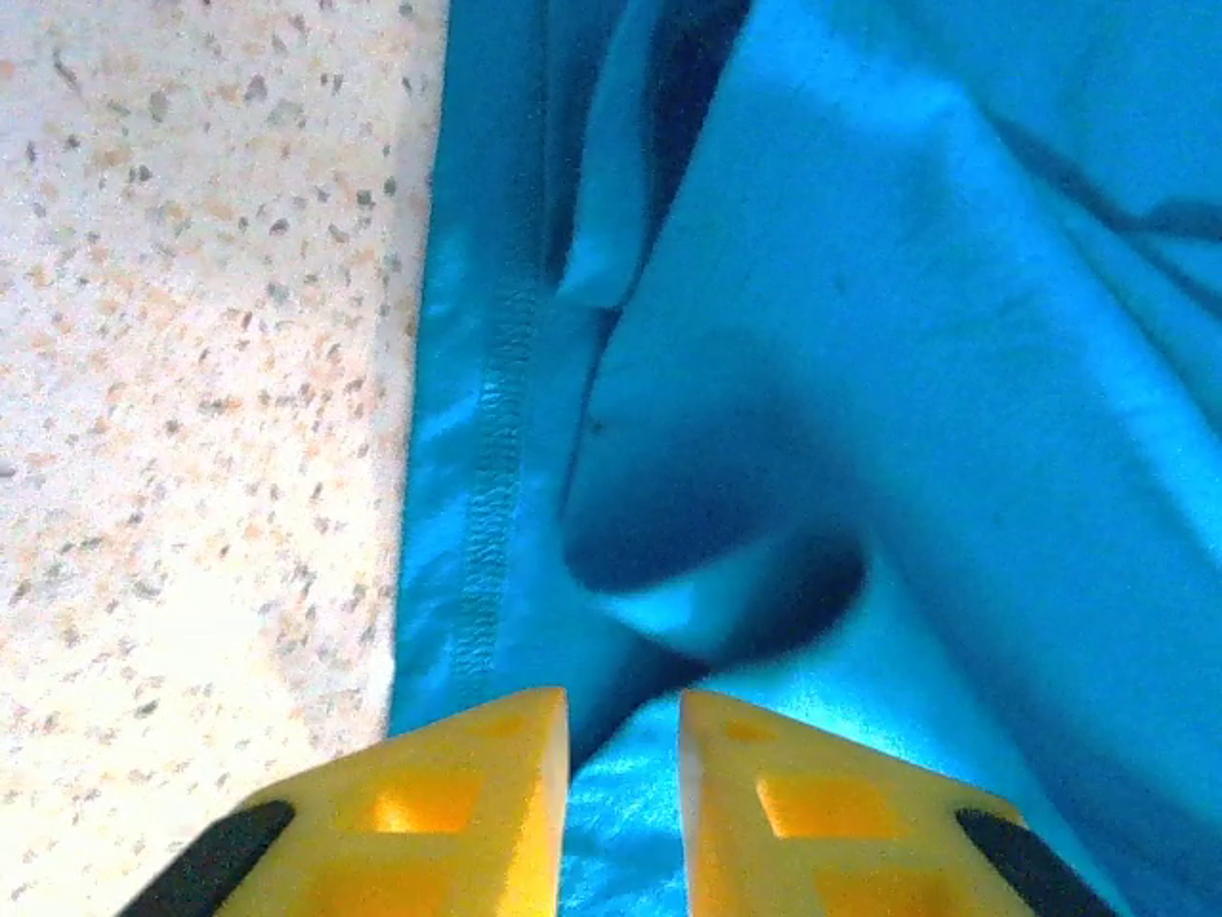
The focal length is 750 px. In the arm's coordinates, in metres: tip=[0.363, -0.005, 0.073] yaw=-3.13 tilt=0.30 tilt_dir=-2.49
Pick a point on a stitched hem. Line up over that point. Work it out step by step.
Stitched hem: at (493, 497)
Spot straight below the gripper: (551, 546)
Error right in the image ≈ -0.011 m
Error up in the image ≈ 0.011 m
Image right, in the arm's axes = (cos(yaw), sin(yaw)) = (cos(-3.13), sin(-3.13)) = (-1.000, -0.012)
Image up, in the arm's axes = (-sin(yaw), cos(yaw)) = (0.012, -1.000)
Move = error right · image right + error up · image up = -0.011 · (-1.000, -0.012) + 0.011 · (0.012, -1.000) = (0.011, -0.011) m
New position = tip + move = (0.363, -0.005) + (0.011, -0.011) = (0.374, -0.016) m
Distance to move = √(0.011² + (-0.011)²) = 0.016 m
Lined up already (within 0.02 m)? 0.016 < 0.02, so yes
